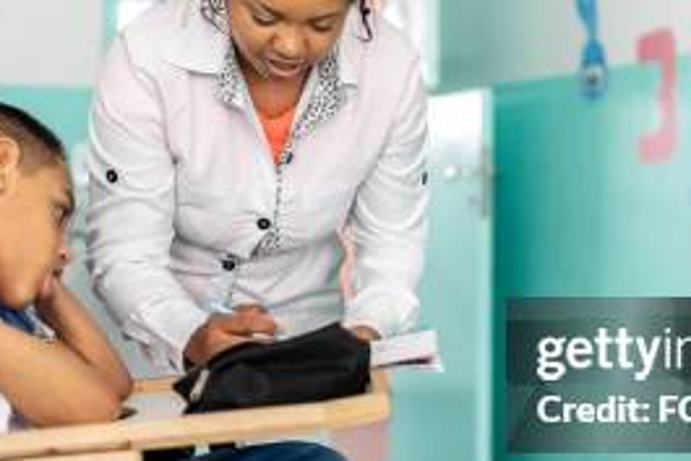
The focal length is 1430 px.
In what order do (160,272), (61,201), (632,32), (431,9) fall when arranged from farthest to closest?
1. (431,9)
2. (632,32)
3. (160,272)
4. (61,201)

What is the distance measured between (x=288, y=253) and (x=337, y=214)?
0.31 ft

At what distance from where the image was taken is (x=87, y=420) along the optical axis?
148 cm

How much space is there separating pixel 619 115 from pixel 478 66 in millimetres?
940

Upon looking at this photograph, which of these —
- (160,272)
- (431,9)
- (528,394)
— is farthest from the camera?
(431,9)

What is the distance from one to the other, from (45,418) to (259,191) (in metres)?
0.63

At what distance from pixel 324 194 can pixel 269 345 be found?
59cm

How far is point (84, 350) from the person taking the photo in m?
1.73

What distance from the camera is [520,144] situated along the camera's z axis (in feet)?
13.2

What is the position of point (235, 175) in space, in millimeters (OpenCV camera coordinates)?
(-154, -77, 2009)

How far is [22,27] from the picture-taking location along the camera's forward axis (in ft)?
14.8

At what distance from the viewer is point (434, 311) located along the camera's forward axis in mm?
4137

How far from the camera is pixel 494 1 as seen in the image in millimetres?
4203

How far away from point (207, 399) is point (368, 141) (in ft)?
2.28

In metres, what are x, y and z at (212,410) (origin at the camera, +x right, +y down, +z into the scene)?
(-0.14, 0.18, 1.47)

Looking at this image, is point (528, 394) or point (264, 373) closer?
point (264, 373)

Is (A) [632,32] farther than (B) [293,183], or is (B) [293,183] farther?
(A) [632,32]

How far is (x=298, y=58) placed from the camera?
180 cm

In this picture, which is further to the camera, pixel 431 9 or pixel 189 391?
pixel 431 9

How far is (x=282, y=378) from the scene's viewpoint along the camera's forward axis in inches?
57.6

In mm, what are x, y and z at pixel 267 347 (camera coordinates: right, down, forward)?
(-80, 120, 1473)

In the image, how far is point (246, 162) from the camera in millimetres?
2012

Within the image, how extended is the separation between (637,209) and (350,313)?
1524mm
